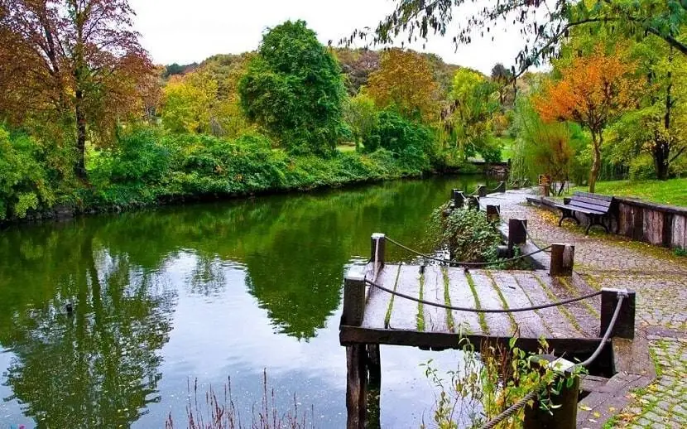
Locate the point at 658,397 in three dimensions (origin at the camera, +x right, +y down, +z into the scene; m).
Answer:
(2.75, 1.60, 4.70)

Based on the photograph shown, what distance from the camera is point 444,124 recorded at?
8133mm

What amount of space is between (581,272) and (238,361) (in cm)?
605

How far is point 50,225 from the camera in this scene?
2262cm

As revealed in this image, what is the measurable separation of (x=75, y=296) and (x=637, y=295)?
1144 centimetres

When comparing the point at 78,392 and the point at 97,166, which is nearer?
the point at 78,392

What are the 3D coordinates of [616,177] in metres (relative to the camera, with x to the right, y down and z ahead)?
(14.71, -1.99, 29.06)

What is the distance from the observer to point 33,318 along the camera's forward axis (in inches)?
424

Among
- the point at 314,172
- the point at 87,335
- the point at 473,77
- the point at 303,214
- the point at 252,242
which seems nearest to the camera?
the point at 87,335

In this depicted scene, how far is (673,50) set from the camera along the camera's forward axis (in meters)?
19.2

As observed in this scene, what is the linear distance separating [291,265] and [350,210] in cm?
1278

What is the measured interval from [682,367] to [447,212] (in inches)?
612

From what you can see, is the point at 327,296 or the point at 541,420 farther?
the point at 327,296

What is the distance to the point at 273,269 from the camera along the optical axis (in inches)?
587

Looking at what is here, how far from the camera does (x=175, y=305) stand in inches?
460

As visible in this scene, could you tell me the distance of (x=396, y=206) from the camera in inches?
1164

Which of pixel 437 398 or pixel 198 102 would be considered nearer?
pixel 437 398

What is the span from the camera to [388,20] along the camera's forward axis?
285 inches

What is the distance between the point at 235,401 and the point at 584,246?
8.57 m

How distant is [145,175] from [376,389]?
2426 centimetres

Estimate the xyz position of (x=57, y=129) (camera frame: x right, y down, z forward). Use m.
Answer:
(-12.70, -3.77, 23.94)

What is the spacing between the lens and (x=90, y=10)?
25094mm

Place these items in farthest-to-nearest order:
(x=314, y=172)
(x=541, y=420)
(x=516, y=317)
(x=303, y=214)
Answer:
(x=314, y=172) > (x=303, y=214) > (x=516, y=317) > (x=541, y=420)
